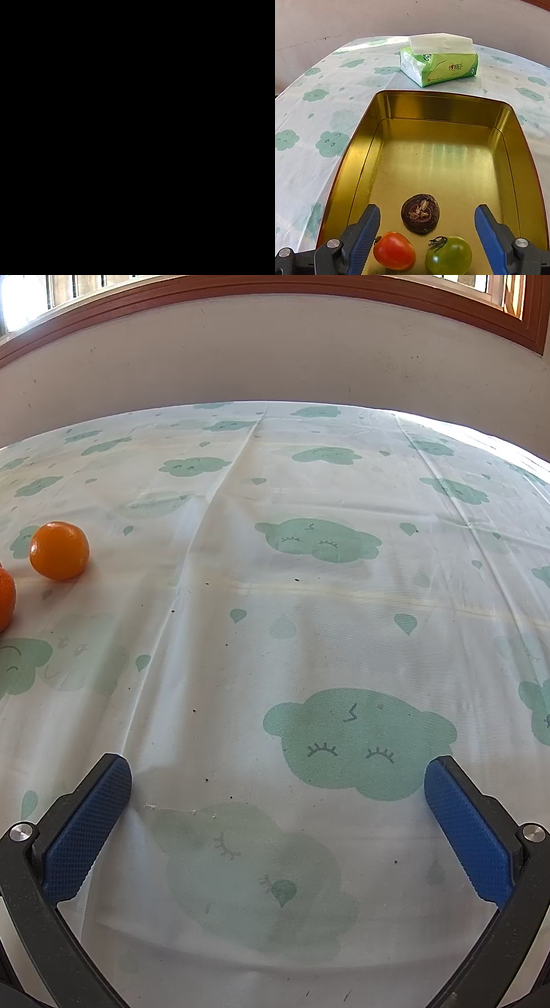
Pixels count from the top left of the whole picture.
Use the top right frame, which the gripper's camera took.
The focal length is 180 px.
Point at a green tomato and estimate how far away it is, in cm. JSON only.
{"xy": [449, 258], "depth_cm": 12.1}
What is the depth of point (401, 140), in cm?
22.8
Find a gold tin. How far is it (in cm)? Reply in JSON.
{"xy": [445, 149], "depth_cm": 22.3}
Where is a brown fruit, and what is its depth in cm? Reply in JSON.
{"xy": [420, 213], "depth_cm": 15.1}
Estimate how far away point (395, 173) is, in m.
0.20
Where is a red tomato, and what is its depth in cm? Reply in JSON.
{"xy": [394, 250], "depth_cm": 12.6}
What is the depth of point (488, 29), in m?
0.59
